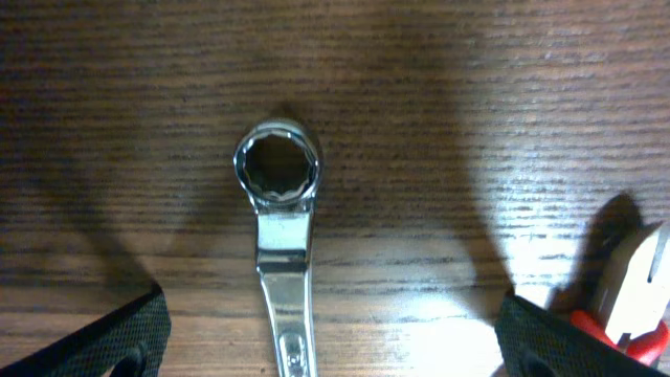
- how much to nudge the hand left or right for the wrench
No need to be exact.
- 1 cm left.
- vertical gripper-frame offset to the wrench? No need to be exact.
- 4 cm up.
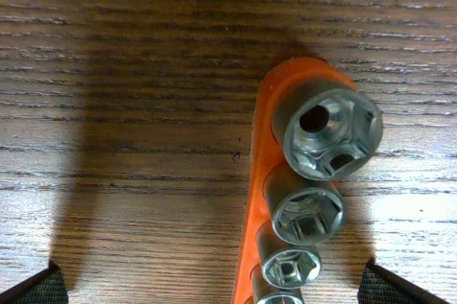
- vertical gripper-frame offset to the orange bit holder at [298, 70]? No need to be exact.
- 6 cm up.
